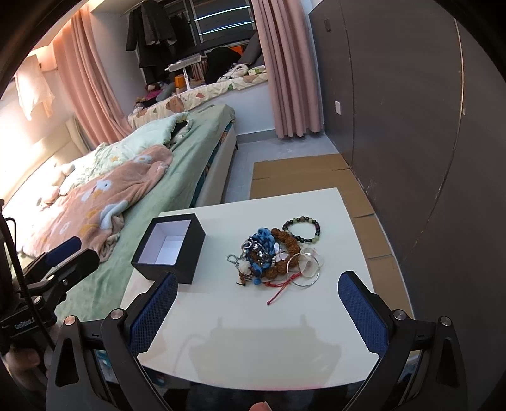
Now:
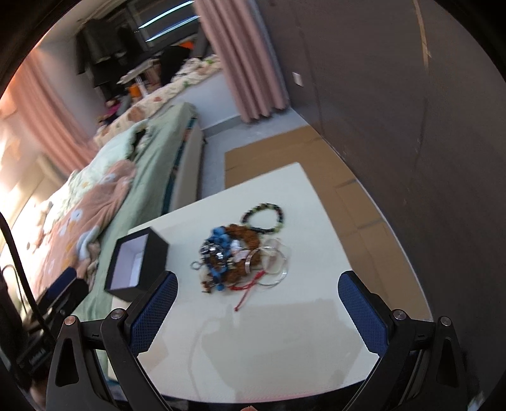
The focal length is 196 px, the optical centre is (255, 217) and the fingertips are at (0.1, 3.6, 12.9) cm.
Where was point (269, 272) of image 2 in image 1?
[304, 275]
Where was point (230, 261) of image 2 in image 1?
[273, 259]
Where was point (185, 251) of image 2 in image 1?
[222, 244]
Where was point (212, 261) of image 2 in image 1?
[252, 257]
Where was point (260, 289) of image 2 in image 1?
[294, 288]
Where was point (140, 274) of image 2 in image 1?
[178, 255]
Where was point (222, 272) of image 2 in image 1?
[265, 268]
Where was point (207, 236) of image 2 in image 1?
[252, 234]
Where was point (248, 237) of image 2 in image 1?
[289, 242]
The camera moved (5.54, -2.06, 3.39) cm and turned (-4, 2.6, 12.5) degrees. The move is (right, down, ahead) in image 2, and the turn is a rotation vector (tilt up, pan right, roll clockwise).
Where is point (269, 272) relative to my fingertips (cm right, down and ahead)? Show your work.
In image 1: (304, 275)
Lens distortion: too large to triangulate
Depth by eye ≈ 25.0 cm
Right of the camera = (x - centre x) × depth / focal length = (269 - 255) × 25.0 / 196 = 1.8 cm
Down from the camera = (y - centre y) × depth / focal length = (272 - 217) × 25.0 / 196 = 7.0 cm
From the fingertips = (right, down, depth) - fingertips = (1.8, 7.0, 25.0) - (0.1, 3.6, 12.9) = (1.7, 3.4, 12.1) cm
Would closing now pinch that exact spot? no
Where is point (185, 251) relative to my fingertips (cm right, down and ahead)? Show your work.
In image 1: (222, 244)
Lens distortion: too large to triangulate
Depth by eye ≈ 32.2 cm
Right of the camera ≈ -12.2 cm
Down from the camera ≈ 5.9 cm
From the fingertips = (right, down, depth) - fingertips = (-12.2, 5.9, 32.2) - (0.1, 3.6, 12.9) = (-12.3, 2.3, 19.3) cm
Would closing now pinch that exact spot? no
